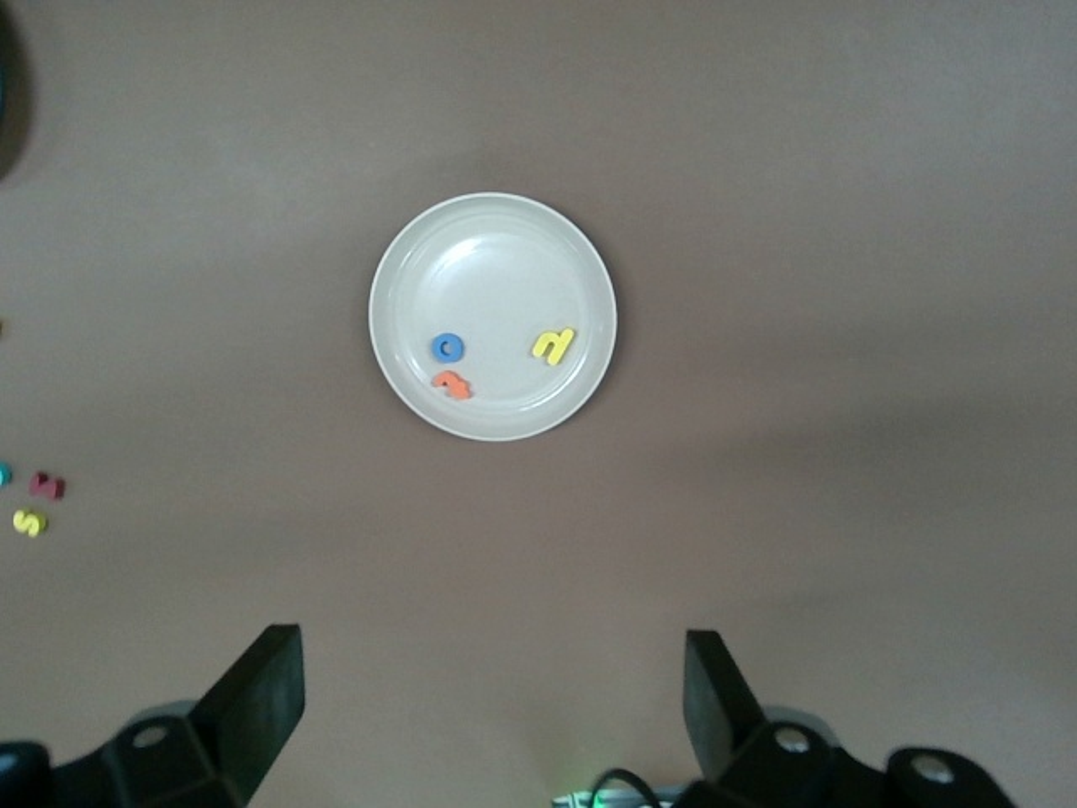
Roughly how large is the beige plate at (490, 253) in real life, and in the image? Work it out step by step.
True span ≈ 20.1 cm
Edge pixels: (493, 192), (493, 441)
Span in the image = 441 − 192 = 249 px
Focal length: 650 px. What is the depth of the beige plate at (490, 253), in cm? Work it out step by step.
Depth = focal length × true span ÷ span in the image = 650 × 20.1 ÷ 249 = 52.5 cm
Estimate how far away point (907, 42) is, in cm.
47.3
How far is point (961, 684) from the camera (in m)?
0.604
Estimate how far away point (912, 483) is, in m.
0.558
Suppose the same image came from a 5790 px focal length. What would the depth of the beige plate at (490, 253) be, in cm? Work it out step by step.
Depth = focal length × true span ÷ span in the image = 5790 × 20.1 ÷ 249 = 467.4 cm
